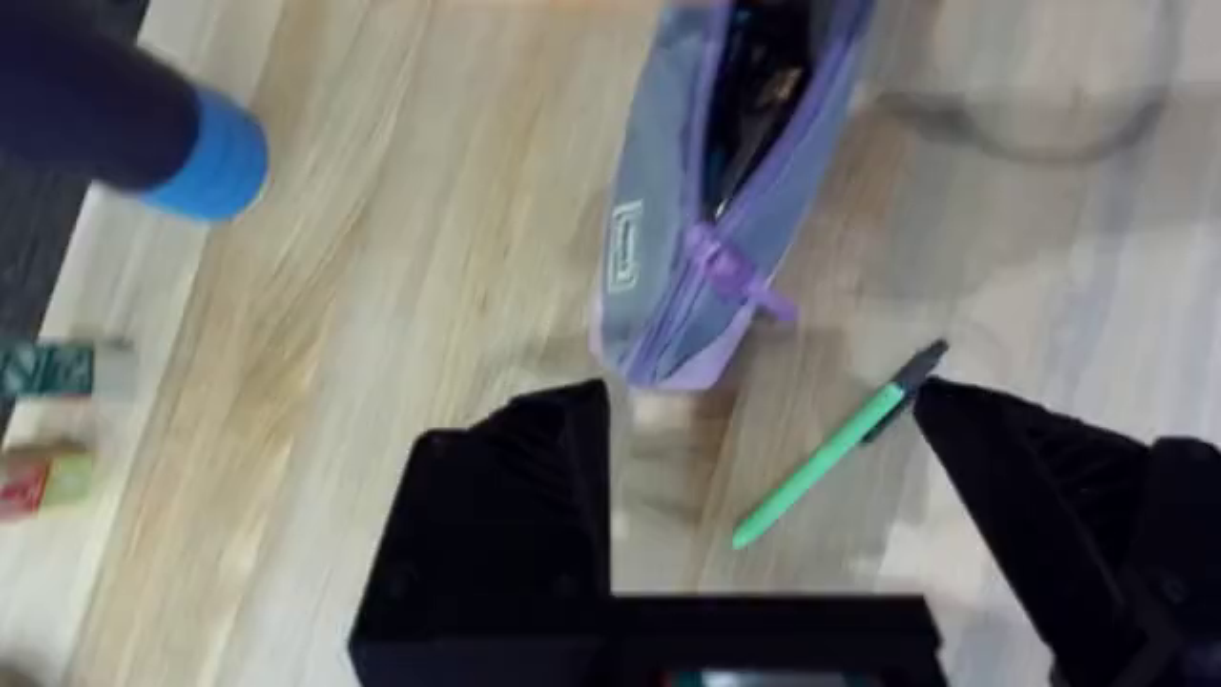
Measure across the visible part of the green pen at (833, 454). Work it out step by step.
Actual span ≈ 14.7 cm
Endpoints: (735, 549), (947, 345)
Apparent span = sqrt((947 - 735)^2 + (549 - 345)^2) = 294 px
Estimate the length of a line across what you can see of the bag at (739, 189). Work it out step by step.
Actual span ≈ 8.3 cm
Endpoints: (620, 159), (807, 207)
Apparent span = sqrt((807 - 620)^2 + (207 - 159)^2) = 193 px
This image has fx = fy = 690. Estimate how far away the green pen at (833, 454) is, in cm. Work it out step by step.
Distance = focal length * actual span / apparent span = 690 * 14.7 / 294 = 34.5 cm
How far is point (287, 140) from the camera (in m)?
0.407
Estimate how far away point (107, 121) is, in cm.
31.0
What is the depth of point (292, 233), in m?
0.402
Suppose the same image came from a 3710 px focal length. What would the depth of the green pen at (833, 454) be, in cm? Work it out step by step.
Distance = focal length * actual span / apparent span = 3710 * 14.7 / 294 = 185.5 cm
